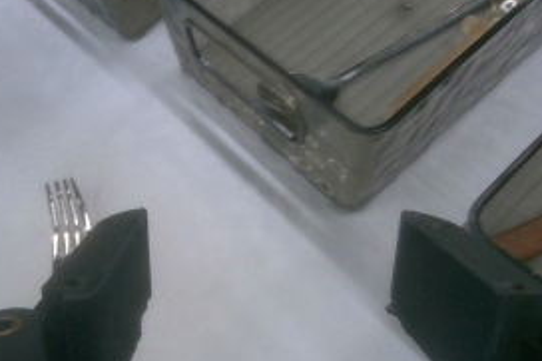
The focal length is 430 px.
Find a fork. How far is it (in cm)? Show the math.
Position in the image: (66, 206)
Edge pixels: (53, 223), (89, 220)
Size in the image = sqrt((89 - 53)^2 + (223 - 220)^2) = 36 px
Physical size: about 2.1 cm
Depth = focal length * physical size / size in the image = 430 * 2.1 / 36 = 25.1 cm
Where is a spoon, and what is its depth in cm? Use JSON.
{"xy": [389, 52], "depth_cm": 25.8}
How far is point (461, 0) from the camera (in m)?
0.267
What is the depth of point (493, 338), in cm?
6.8
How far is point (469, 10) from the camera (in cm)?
26.2
